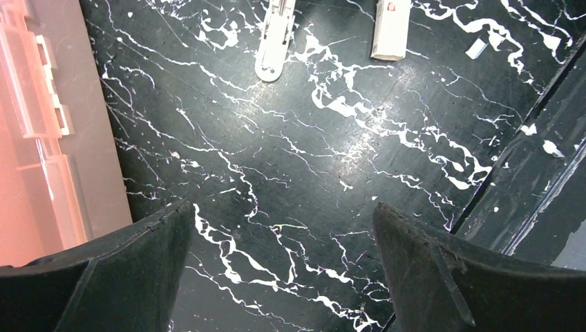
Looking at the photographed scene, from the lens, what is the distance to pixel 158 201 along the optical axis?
32.0 cm

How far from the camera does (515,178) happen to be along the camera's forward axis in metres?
0.336

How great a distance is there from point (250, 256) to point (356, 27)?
0.883ft

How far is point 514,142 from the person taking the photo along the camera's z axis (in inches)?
13.04

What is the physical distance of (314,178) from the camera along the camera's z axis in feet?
1.065

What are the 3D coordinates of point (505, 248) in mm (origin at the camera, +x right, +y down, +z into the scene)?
(255, 93, 346)

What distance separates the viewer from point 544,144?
333mm

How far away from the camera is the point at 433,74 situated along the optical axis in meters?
0.316

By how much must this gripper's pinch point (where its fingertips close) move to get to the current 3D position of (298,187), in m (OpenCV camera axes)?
(0.015, 0.003, 0.176)

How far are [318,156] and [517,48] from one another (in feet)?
0.800

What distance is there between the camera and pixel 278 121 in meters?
0.316

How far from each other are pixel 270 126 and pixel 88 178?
170 millimetres

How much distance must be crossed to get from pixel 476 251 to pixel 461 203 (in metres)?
0.288

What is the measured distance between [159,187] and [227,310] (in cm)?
15.8

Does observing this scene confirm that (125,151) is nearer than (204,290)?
Yes

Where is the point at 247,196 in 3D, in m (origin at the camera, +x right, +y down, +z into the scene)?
(-0.043, 0.029, 0.324)

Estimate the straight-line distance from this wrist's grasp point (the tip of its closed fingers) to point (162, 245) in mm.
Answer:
60

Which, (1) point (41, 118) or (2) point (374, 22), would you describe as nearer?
(1) point (41, 118)

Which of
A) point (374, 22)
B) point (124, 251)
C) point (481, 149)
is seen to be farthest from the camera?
point (481, 149)

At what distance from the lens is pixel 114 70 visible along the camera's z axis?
302mm

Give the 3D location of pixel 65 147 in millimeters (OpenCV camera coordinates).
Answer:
(-158, -15, 210)

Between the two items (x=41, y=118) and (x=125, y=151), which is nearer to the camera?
(x=41, y=118)

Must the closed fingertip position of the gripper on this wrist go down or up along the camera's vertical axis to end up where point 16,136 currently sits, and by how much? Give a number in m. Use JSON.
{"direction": "up", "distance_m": 0.037}

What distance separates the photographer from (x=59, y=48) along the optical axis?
228 mm

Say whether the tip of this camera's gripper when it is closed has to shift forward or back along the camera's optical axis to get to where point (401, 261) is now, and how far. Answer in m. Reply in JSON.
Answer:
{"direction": "back", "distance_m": 0.036}

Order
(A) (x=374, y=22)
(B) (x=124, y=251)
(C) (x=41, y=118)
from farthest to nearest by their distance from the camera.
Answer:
(A) (x=374, y=22) > (C) (x=41, y=118) > (B) (x=124, y=251)

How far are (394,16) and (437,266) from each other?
27.5cm
